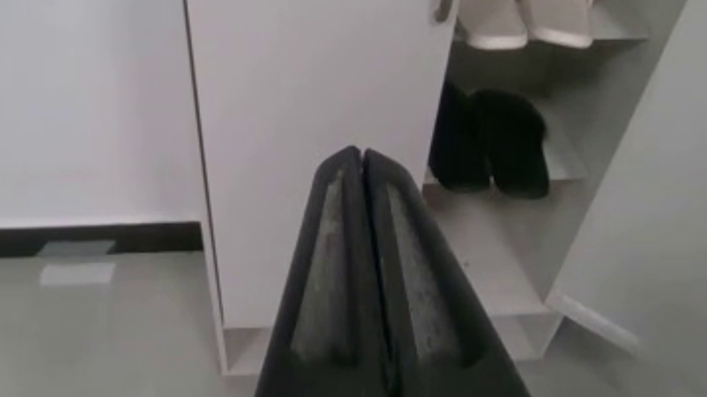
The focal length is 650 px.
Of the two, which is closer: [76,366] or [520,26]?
[520,26]

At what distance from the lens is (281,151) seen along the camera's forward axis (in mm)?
652

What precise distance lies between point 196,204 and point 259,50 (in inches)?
18.33

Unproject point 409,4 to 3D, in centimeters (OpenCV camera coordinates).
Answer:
(4.8, -16.7, 55.8)

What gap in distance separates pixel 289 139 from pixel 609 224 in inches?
15.70

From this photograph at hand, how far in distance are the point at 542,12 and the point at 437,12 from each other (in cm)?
15.0

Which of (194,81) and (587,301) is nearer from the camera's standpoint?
(194,81)

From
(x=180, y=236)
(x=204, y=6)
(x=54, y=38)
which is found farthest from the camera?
(x=180, y=236)

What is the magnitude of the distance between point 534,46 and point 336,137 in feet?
1.238

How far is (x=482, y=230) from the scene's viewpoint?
0.967 meters

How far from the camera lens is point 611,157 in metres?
0.734

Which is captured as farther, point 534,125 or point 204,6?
point 534,125

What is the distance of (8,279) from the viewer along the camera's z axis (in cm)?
98.0

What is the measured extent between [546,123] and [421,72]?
1.003 ft

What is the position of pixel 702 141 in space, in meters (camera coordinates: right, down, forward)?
(0.351, -0.058, 0.670)

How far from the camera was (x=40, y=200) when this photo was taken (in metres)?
0.935

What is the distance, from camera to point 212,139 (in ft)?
2.066

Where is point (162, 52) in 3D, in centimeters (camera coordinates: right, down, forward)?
(-23.3, -17.8, 76.9)

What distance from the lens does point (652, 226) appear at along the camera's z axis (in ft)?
2.446

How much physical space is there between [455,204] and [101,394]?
58.5cm

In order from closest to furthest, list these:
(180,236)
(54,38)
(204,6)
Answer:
(204,6) < (54,38) < (180,236)

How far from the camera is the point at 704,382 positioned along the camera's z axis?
2.683 ft

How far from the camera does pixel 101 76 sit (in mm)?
788
